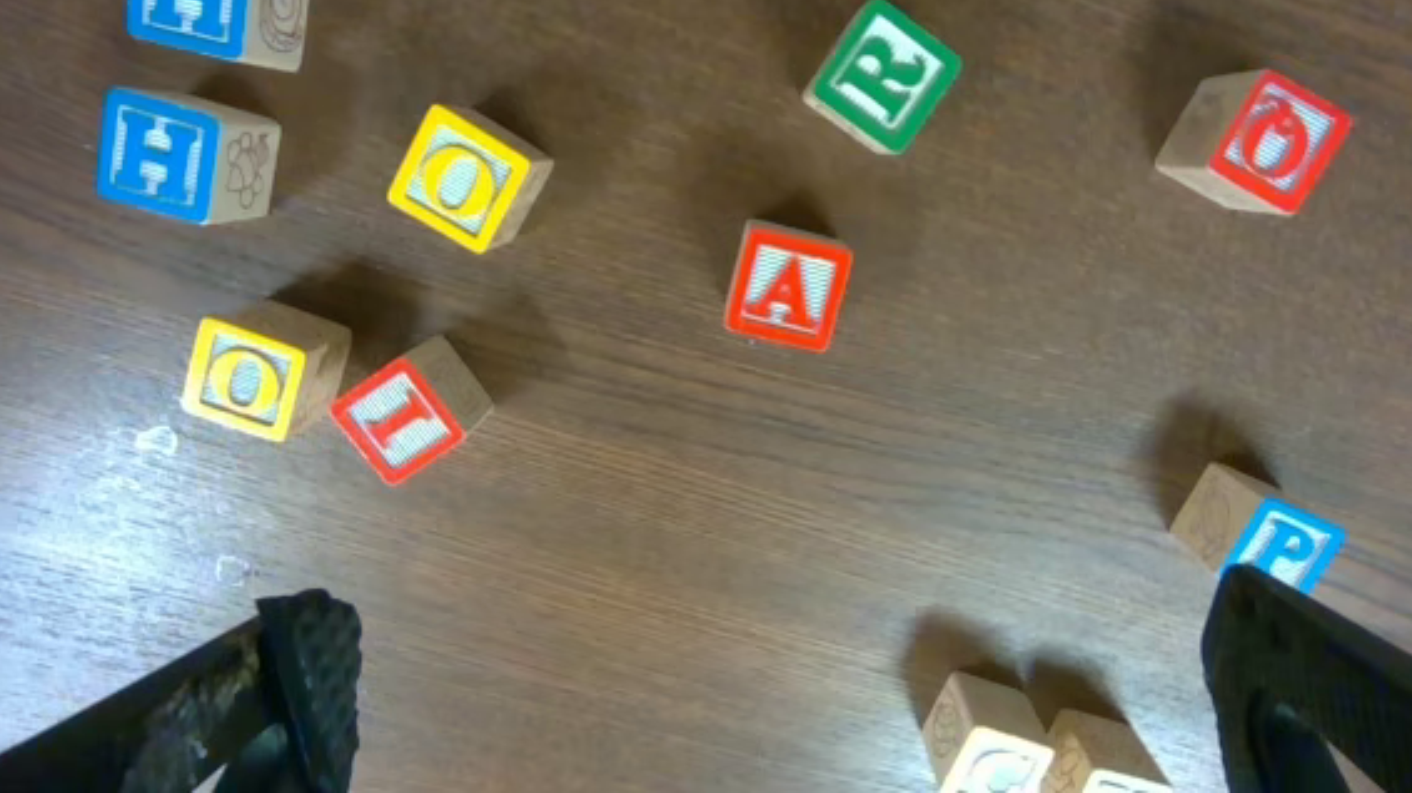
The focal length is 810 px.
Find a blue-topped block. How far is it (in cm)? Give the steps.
Position in the image: (188, 160)
Edges: (177, 218), (196, 97)
Apparent size = √((196 - 177)² + (218 - 97)²) = 122 px
Actual size ≈ 3.3 cm
Depth = focal length × actual size / apparent size = 810 × 3.3 / 122 = 21.9 cm
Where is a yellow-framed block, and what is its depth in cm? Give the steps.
Position in the image: (470, 178)
Edges: (439, 230), (498, 126)
Apparent size = √((498 - 439)² + (230 - 126)²) = 120 px
Actual size ≈ 3.3 cm
Depth = focal length × actual size / apparent size = 810 × 3.3 / 120 = 22.3 cm
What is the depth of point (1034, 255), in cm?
25.7
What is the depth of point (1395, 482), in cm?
27.6
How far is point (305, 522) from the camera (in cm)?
27.4
